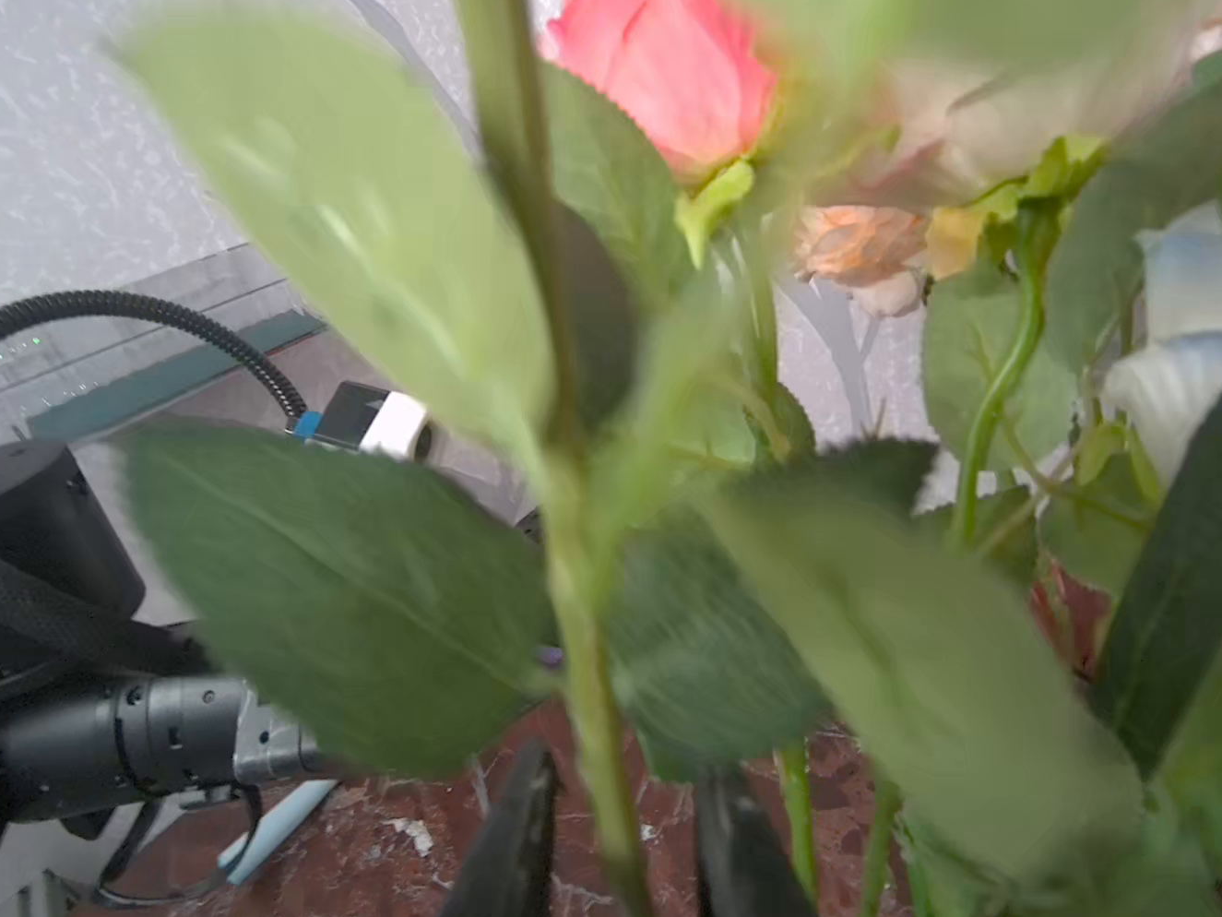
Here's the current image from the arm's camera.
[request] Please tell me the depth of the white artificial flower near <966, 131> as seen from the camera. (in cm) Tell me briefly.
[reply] The white artificial flower near <966, 131> lies at roughly 13.1 centimeters from the camera.
